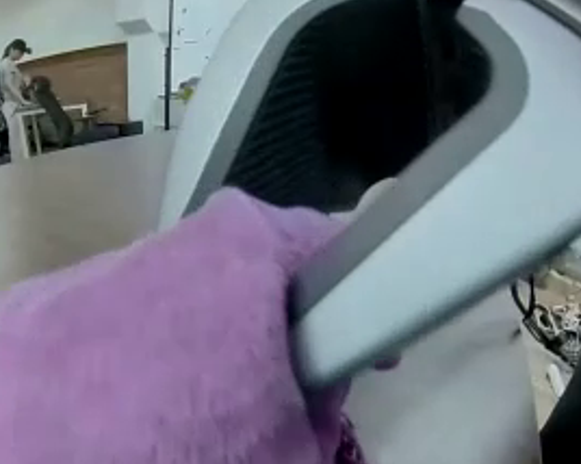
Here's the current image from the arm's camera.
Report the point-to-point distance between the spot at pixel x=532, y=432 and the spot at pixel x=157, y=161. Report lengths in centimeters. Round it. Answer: It comes to 60 centimeters.
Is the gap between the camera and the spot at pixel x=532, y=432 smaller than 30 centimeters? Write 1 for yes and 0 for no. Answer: 1
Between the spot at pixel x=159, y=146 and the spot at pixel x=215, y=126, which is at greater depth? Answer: I'd go with the spot at pixel x=159, y=146.
